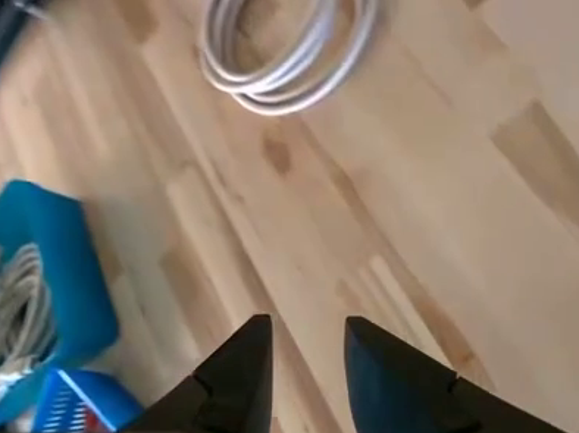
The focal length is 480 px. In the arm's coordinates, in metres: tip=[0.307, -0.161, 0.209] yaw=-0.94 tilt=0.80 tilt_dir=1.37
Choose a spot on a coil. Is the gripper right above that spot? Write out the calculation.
Coil: pixel (281, 47)
Where the gripper would land: (490, 356)
Error right in the picture: about -0.123 m
Error up in the picture: about 0.235 m
Picture right, in the arm's axes = (cos(yaw), sin(yaw)) = (cos(-0.94), sin(-0.94)) = (0.590, -0.808)
Picture up, in the arm's axes = (-sin(yaw), cos(yaw)) = (0.808, 0.590)
Move = error right * picture right + error up * picture up = -0.123 * (0.590, -0.808) + 0.235 * (0.808, 0.590) = (0.117, 0.238) m
Goal = tip + move = (0.307, -0.161) + (0.117, 0.238) = (0.424, 0.077) m
Length of the move = sqrt(0.117^2 + 0.238^2) = 0.265 m
Lined up (within 0.02 m)? 0.265 >= 0.02, so no
